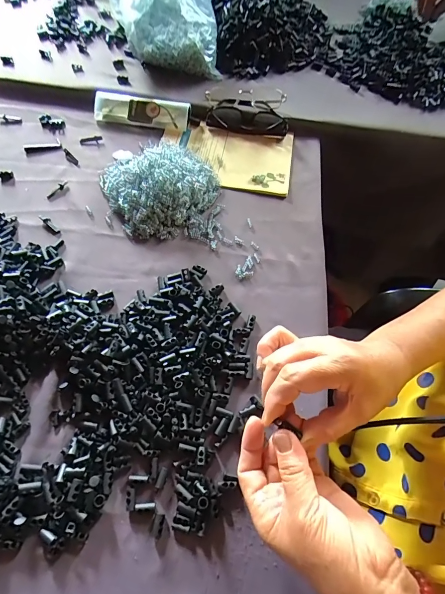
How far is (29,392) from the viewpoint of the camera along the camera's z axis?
36.0 centimetres

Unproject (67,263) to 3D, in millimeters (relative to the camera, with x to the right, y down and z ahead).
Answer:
(-198, -42, 439)

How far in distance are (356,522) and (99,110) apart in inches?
25.36

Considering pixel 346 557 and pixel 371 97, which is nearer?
pixel 346 557

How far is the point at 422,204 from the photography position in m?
0.68

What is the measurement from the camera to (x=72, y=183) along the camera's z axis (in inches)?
19.97

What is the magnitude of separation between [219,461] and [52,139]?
53.5 cm

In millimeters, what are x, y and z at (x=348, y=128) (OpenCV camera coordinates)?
(213, -284, 580)

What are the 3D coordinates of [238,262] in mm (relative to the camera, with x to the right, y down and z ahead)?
(21, -46, 452)

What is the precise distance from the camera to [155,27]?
0.60 metres

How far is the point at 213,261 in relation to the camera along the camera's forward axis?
0.45 meters

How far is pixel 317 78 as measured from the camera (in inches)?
25.45

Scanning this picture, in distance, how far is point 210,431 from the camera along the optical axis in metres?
0.34

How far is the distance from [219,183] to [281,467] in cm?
39.9

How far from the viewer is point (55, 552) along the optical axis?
29.6 centimetres

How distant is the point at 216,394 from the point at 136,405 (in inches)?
3.26

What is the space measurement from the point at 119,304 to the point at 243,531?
0.888 ft

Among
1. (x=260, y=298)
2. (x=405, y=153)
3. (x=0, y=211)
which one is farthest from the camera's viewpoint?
(x=405, y=153)

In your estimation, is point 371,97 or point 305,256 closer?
point 305,256

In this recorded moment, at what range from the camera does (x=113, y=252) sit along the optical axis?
452 mm

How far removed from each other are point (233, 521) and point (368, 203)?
0.62 m

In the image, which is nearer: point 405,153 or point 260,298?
point 260,298

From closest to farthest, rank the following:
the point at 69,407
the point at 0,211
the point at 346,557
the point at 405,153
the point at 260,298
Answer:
the point at 346,557
the point at 69,407
the point at 260,298
the point at 0,211
the point at 405,153
